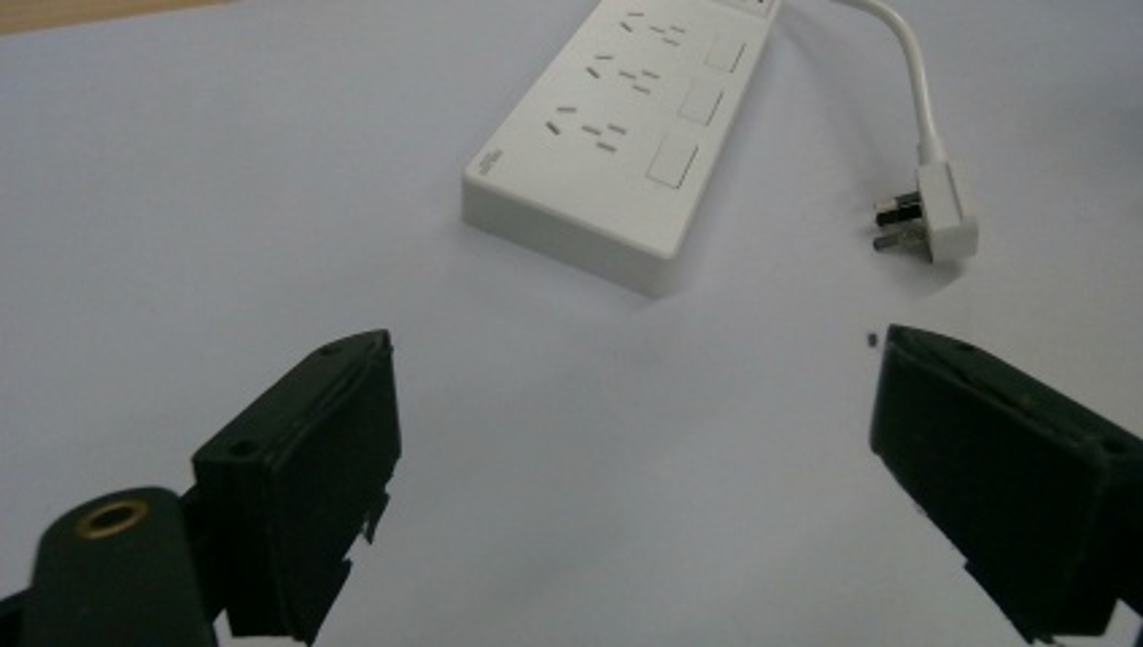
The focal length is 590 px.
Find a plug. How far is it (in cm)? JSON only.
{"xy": [925, 219], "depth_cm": 23.5}
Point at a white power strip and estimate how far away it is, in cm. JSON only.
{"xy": [589, 171], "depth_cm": 22.7}
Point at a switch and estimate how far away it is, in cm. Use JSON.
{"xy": [677, 149], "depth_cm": 24.0}
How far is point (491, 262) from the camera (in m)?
0.229
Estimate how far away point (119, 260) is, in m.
0.212
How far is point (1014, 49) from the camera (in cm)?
36.7
